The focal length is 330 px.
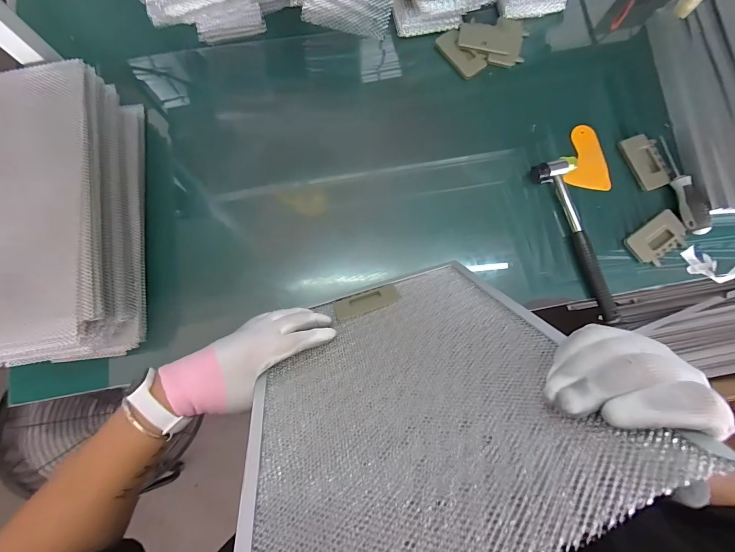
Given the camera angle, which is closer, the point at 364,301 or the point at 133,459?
the point at 133,459

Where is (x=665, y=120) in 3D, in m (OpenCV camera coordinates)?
(0.479, -0.250, 0.529)

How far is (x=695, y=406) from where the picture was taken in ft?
0.554

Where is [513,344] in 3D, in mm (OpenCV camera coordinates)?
(131, 61, 294)

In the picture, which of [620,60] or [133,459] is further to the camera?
[620,60]

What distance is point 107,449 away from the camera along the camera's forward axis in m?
0.289

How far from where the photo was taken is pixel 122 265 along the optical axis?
1.374 feet

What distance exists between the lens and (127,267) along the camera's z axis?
426mm

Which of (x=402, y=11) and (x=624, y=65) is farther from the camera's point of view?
(x=624, y=65)

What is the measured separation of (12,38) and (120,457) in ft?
1.622

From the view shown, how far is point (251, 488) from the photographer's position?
0.244 m

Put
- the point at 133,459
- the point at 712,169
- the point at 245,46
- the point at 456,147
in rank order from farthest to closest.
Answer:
the point at 456,147 → the point at 245,46 → the point at 712,169 → the point at 133,459

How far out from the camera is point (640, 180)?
1.624 ft

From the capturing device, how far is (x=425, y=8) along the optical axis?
506mm

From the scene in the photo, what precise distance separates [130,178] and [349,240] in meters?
0.746

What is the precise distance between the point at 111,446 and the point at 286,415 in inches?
6.05

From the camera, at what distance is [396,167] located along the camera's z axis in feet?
3.470

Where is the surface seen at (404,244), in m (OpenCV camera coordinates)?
(0.136, -0.113, 1.209)

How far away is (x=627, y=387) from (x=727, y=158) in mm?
476

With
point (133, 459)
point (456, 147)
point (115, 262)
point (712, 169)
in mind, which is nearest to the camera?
point (133, 459)

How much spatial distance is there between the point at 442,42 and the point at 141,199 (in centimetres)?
51.8

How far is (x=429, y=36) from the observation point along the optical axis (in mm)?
548

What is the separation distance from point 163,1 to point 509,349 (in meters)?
0.545
